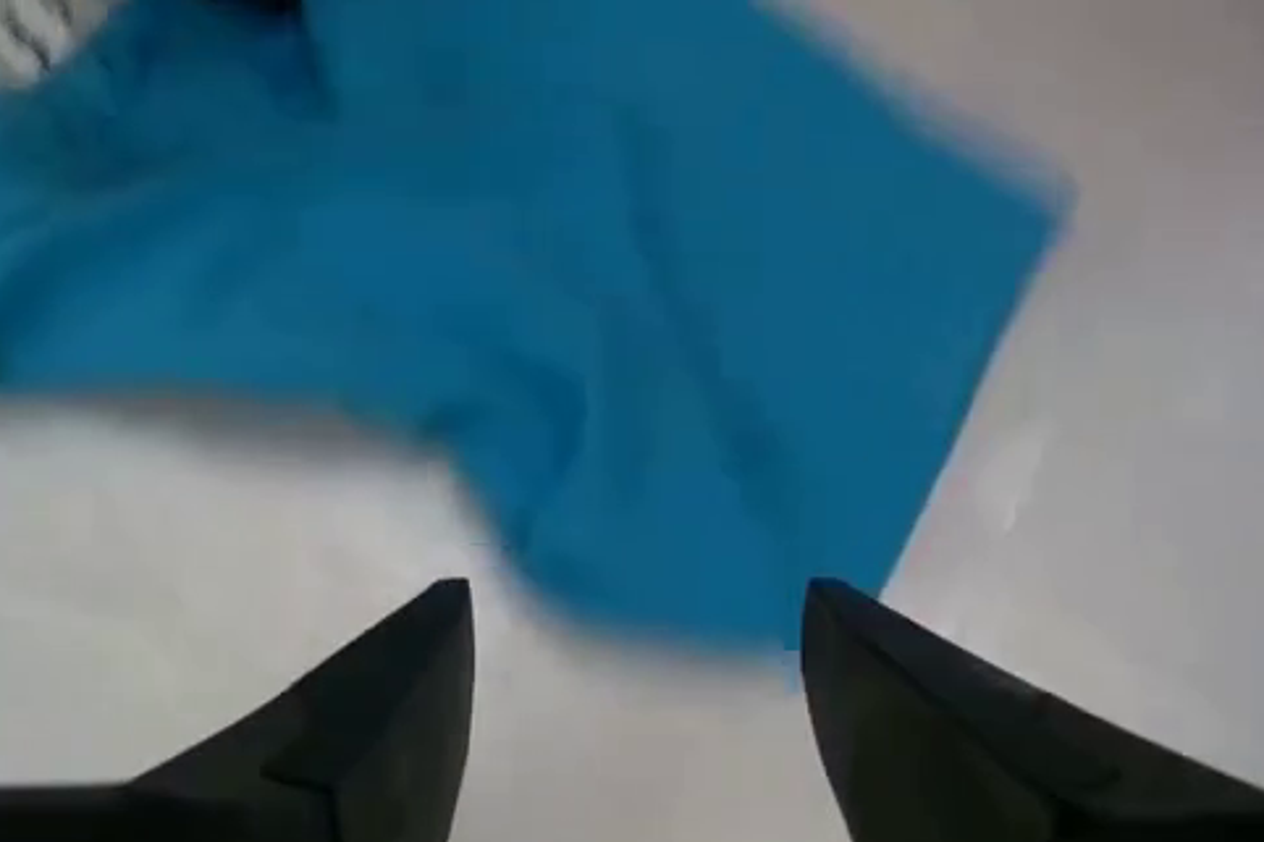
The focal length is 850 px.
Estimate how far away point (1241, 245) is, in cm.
25.1
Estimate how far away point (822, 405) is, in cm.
23.7
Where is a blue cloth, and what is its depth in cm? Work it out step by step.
Location: (562, 232)
Opposite edges: (36, 87), (964, 414)
Size in pixels = sqrt((964 - 36)**2 + (414 - 87)**2) = 984 px
True size ~ 28.5 cm
Depth = focal length * true size / size in pixels = 850 * 28.5 / 984 = 24.6 cm
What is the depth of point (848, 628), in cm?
9.1
